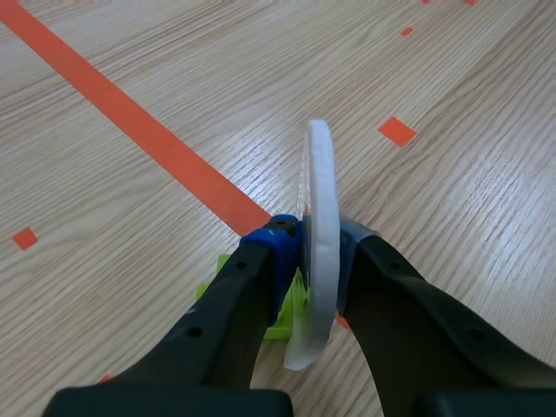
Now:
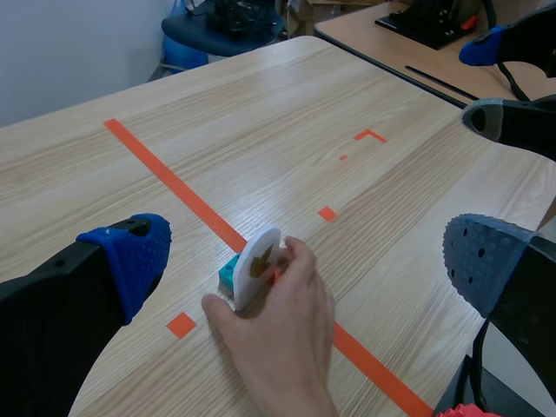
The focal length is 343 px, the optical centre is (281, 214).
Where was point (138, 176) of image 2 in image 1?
[27, 79]
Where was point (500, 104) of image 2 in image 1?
out of view
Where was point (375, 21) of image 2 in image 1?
out of view
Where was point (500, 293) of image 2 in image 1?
on the gripper
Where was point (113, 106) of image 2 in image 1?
out of view
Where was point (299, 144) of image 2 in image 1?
[327, 12]
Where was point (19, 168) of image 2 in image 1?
out of view
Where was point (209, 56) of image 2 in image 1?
out of view
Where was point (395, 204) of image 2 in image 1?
[515, 107]
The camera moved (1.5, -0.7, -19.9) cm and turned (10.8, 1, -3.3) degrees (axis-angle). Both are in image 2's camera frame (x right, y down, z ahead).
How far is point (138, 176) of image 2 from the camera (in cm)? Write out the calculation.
In image 1: (27, 79)
Lens distortion: small
With the camera's turn undone = (27, 79) rotated by (-10.8, -1, 3.3) degrees = (39, 134)
Shift in x = 39 - 138 = -99 px
Pixels from centre = 39 - 281 = -242 px
Depth = (focal length · move right - pixels from centre · move ahead) / shift = (343 · 1.5 - (-242) · (-19.9)) / (-99) = (514.5 - 4815.8) / (-99) = -4301.3 / (-99) = 43.4 cm
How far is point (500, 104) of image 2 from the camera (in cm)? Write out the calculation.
In image 1: out of view, so can't triangulate
Depth by eye ≈ 21.7 cm
